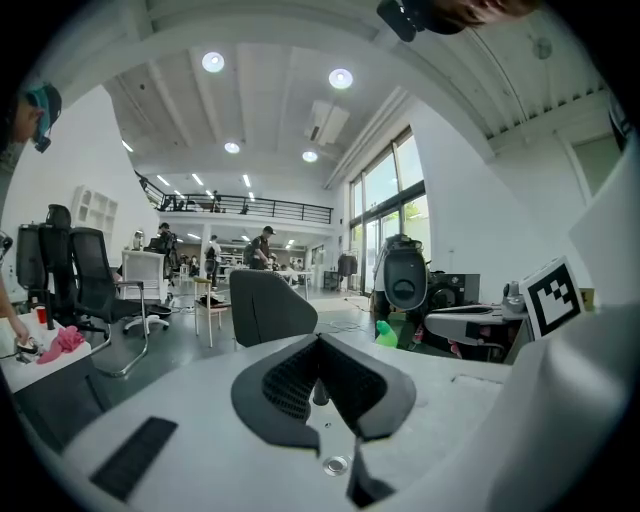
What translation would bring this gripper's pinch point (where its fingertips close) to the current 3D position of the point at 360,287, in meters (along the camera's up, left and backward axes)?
(-0.855, -1.225, -4.354)

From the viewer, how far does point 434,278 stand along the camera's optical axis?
148.5 cm

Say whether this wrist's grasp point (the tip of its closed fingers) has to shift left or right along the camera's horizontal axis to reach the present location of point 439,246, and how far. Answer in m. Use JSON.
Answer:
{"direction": "right", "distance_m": 1.923}

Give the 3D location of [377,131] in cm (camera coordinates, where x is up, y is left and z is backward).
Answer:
(325.7, -148.3, -309.2)

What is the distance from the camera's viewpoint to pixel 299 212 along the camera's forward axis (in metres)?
5.93

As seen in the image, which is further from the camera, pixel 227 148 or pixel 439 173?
pixel 227 148

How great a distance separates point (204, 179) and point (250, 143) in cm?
257.5

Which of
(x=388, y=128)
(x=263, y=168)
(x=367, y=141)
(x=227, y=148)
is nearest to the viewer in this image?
(x=388, y=128)

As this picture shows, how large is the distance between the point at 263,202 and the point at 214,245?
2.65 m

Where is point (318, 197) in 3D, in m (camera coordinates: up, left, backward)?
(2.542, 0.058, -6.119)

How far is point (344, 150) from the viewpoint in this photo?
4.73m

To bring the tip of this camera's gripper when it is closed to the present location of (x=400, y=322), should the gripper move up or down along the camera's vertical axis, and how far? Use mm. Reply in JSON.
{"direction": "down", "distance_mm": 757}

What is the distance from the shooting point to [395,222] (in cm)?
338.1

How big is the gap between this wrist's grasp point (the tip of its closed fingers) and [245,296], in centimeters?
57.1

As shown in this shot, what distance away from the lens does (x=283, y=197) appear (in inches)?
229.38

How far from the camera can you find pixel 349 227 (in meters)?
5.25

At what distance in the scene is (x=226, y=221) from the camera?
4952 millimetres

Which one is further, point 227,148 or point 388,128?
point 227,148

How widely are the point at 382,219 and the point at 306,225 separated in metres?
2.90

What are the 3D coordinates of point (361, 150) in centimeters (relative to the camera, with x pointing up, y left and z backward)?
(320.8, -124.2, -388.5)

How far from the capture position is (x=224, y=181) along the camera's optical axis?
5.47 m

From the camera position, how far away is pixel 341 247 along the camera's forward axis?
536.7 cm

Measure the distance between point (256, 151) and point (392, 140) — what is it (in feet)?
16.21

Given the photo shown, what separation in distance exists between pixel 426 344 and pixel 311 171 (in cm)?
655.3

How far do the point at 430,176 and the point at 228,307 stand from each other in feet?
11.75

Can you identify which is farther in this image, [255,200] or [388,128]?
[255,200]

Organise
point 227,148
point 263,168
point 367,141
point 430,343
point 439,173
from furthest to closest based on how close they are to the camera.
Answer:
point 263,168
point 227,148
point 367,141
point 439,173
point 430,343
